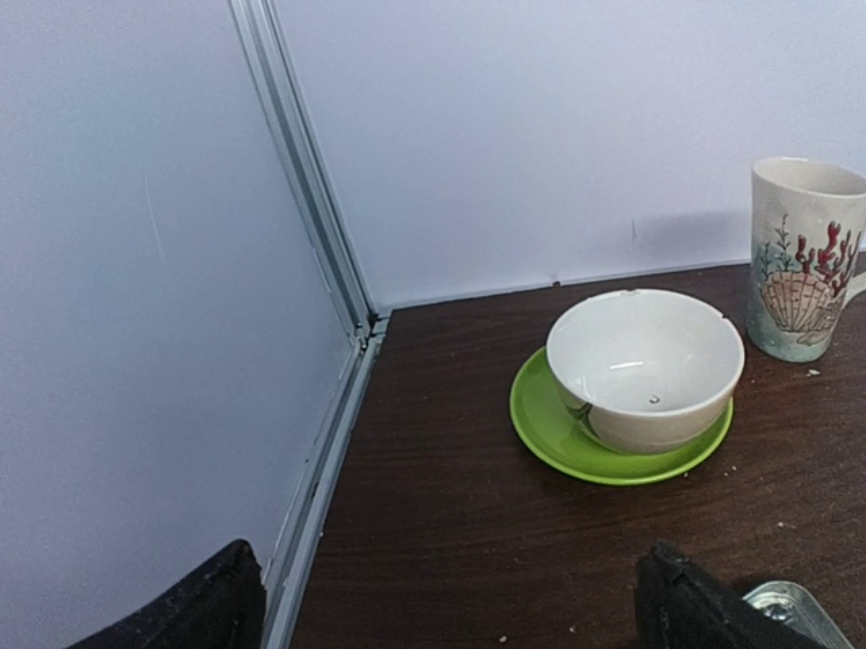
Input: If the patterned mug slid straight away from the gripper, which way would it move across this image, right or left?
Output: Right
Input: To move the white bowl seen at (x=647, y=361) toward the middle of the image, do I slide it left or right?
Output: Left
